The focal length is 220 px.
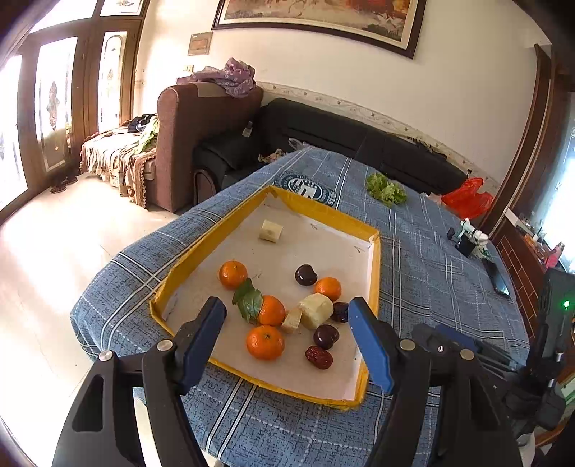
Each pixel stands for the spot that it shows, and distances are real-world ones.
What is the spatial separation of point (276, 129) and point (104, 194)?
1.613 metres

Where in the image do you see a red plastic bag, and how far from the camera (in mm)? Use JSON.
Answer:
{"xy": [467, 198], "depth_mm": 994}

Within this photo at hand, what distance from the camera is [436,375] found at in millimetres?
62

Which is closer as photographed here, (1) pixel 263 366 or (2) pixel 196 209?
(1) pixel 263 366

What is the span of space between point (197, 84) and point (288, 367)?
4.719 ft

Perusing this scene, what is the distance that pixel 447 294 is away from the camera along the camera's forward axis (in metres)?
0.353

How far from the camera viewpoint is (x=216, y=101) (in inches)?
46.04

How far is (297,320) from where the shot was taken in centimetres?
22.3

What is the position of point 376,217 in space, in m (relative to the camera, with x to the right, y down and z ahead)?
(0.215, -0.058, 0.498)

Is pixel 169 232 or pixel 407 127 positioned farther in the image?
pixel 407 127

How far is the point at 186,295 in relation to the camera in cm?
23.5

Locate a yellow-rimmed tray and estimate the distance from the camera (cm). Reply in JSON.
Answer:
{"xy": [323, 212], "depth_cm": 40.3}

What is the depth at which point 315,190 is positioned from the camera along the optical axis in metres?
0.522

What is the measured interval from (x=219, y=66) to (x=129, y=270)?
2.289 metres

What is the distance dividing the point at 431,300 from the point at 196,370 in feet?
1.318

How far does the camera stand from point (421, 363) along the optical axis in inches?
2.46

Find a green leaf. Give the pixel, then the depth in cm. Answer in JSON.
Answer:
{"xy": [248, 300], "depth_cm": 22.5}

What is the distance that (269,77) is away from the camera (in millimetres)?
1562

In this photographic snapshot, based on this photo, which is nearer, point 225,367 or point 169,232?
point 225,367

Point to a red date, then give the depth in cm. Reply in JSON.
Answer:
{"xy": [319, 356], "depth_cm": 20.5}

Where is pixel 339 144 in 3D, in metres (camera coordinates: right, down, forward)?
(0.386, -0.716, 1.483)
